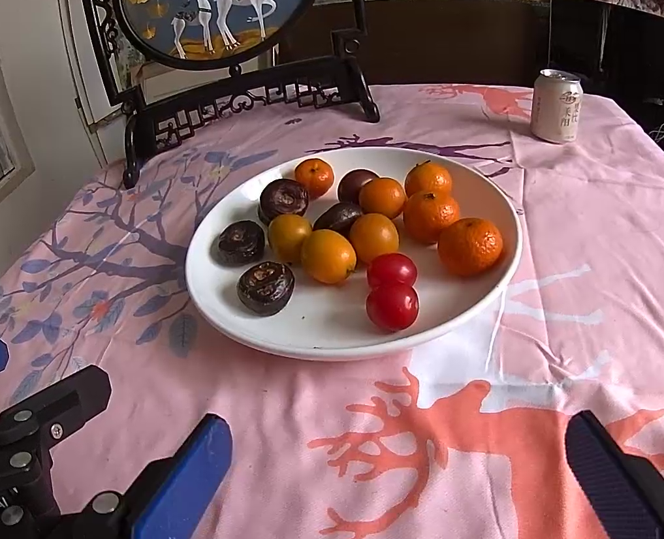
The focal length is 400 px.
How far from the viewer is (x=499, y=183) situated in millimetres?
366

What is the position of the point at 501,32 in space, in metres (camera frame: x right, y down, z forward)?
(0.457, -0.713, 0.956)

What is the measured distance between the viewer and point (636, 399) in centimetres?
17.8

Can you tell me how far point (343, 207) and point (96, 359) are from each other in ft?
0.776

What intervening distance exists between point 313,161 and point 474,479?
0.304m

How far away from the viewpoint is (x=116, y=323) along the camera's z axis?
1.028 feet

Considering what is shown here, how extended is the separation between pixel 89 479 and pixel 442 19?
1.277m

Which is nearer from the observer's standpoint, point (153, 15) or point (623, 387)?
point (623, 387)

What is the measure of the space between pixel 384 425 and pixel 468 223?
0.147m

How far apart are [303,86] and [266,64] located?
742mm

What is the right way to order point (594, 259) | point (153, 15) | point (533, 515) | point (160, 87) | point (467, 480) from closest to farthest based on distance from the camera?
1. point (533, 515)
2. point (467, 480)
3. point (594, 259)
4. point (153, 15)
5. point (160, 87)

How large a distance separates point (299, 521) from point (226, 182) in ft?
1.261

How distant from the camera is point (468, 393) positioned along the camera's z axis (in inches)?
8.43

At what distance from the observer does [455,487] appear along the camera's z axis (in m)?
0.174

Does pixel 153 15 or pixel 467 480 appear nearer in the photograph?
pixel 467 480

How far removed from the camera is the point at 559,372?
207 mm

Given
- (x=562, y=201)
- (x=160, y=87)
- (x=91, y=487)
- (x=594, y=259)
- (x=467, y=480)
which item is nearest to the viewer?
(x=467, y=480)

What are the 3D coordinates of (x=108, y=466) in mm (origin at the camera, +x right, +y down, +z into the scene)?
(-153, 122, 212)

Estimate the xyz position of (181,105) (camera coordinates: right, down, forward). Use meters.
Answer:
(-0.241, -0.255, 0.560)

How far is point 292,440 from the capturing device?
21.3 cm

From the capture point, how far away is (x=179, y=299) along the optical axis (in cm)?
32.1

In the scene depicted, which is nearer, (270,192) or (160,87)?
(270,192)

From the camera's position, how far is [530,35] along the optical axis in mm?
924
